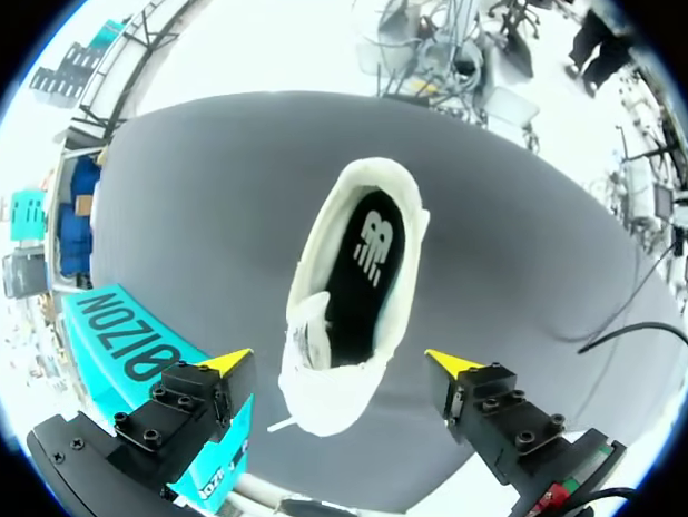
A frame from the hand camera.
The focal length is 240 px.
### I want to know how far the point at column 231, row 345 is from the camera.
Somewhere near 281 mm.

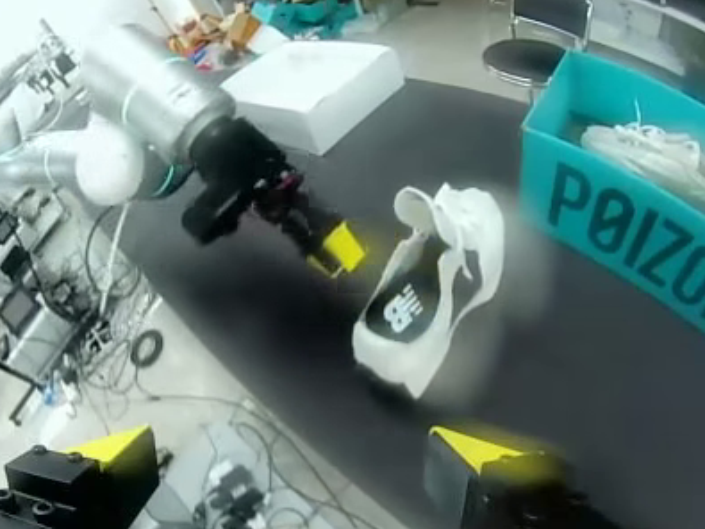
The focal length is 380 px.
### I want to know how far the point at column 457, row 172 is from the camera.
Somewhere near 583 mm.

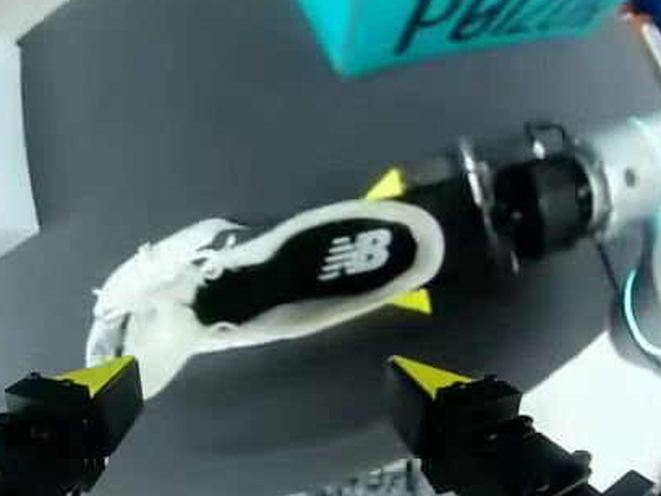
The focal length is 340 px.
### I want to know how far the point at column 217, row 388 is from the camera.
Somewhere near 306 mm.

